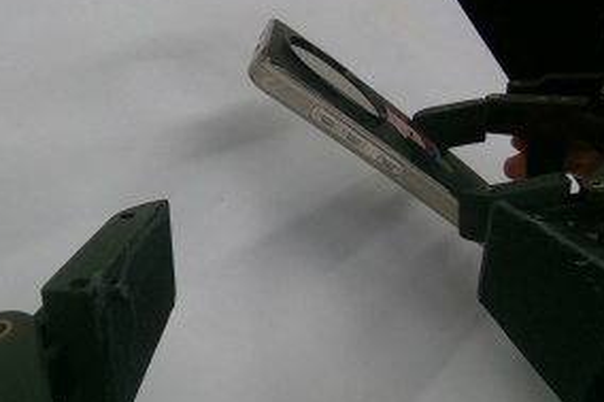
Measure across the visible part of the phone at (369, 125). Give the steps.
Physical size ≈ 9.3 cm
Edges: (257, 45), (444, 179)
Apparent size = √((444 - 257)² + (179 - 45)²) = 230 px
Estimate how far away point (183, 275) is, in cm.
20.8
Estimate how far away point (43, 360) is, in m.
0.06
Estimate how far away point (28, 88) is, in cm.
20.0
